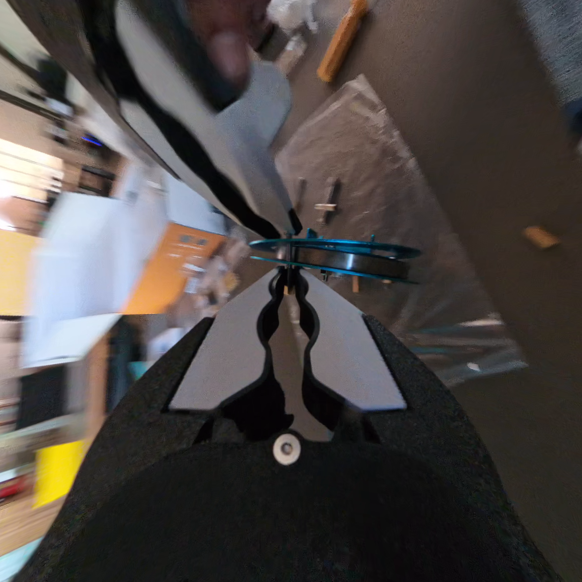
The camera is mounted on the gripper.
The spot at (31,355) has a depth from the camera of 0.584 meters.
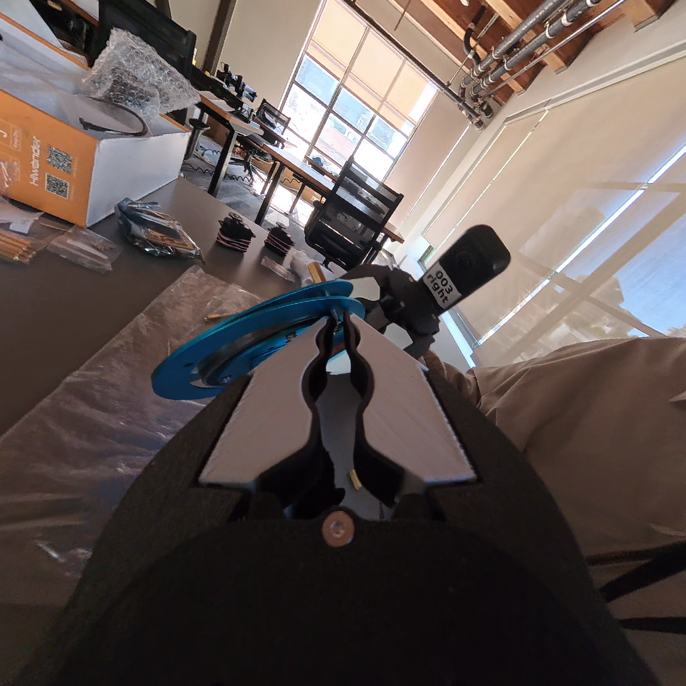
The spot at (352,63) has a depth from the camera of 4.901 meters.
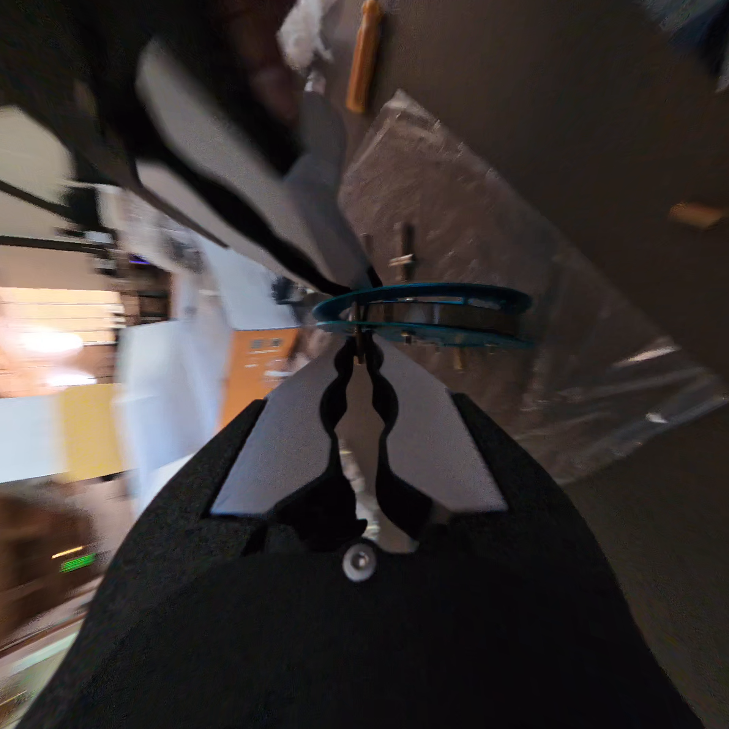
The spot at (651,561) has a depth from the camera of 0.156 meters.
